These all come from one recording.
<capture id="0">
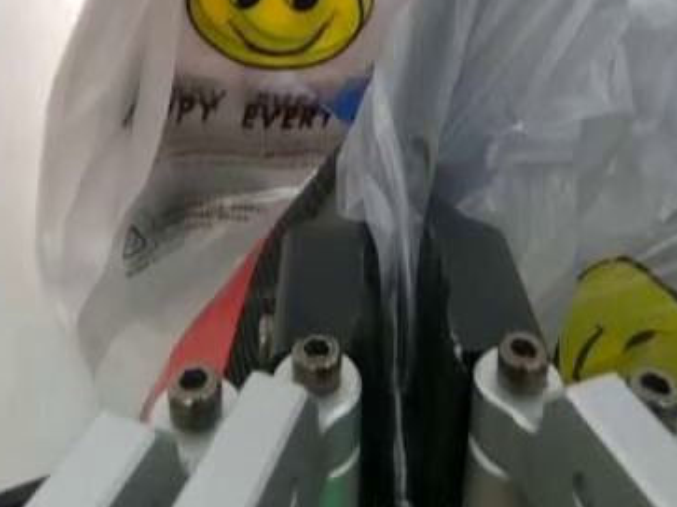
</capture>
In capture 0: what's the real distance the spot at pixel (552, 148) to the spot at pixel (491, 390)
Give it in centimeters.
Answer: Around 9.2 centimetres
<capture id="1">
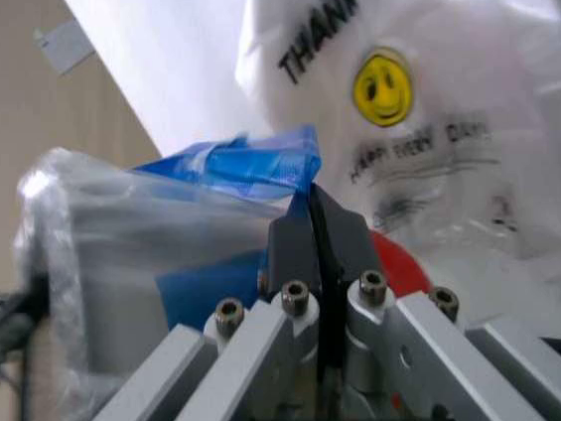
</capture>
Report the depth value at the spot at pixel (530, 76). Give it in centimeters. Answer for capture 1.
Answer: Around 19.5 centimetres
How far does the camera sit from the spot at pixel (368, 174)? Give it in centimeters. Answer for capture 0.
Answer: Around 12.3 centimetres
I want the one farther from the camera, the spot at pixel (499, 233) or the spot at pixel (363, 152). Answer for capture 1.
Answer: The spot at pixel (363, 152)
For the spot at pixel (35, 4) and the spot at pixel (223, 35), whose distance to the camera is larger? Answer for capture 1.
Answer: The spot at pixel (35, 4)
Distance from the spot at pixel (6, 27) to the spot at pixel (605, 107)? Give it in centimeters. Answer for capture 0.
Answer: Around 31.5 centimetres
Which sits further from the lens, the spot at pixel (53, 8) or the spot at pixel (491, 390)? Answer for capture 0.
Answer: The spot at pixel (53, 8)
